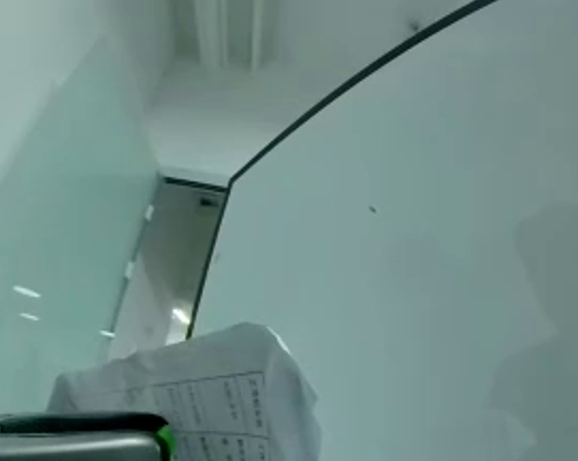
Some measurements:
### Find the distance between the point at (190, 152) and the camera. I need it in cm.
roughly 189.4 cm

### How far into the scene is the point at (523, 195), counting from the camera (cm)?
roughly 19.4 cm

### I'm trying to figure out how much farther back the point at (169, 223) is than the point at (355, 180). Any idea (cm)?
roughly 209.5 cm

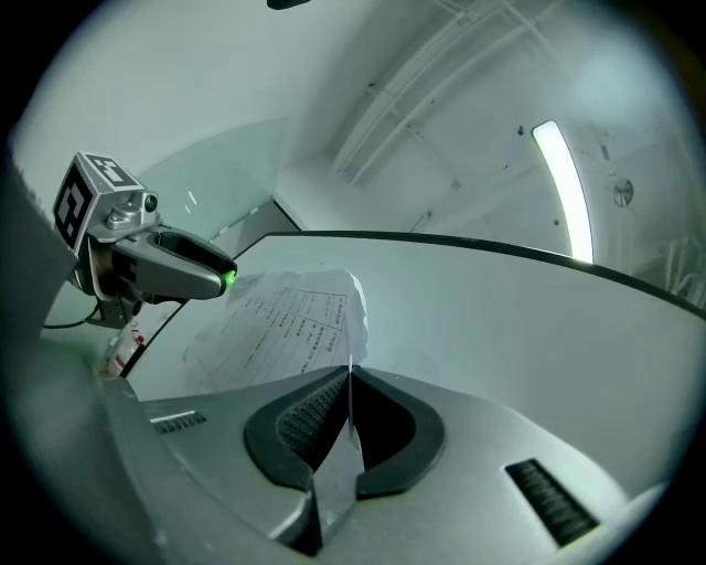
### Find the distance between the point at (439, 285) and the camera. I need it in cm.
roughly 14.8 cm

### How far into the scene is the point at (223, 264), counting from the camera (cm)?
roughly 14.6 cm

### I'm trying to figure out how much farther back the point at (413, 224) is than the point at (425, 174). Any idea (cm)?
roughly 57.5 cm

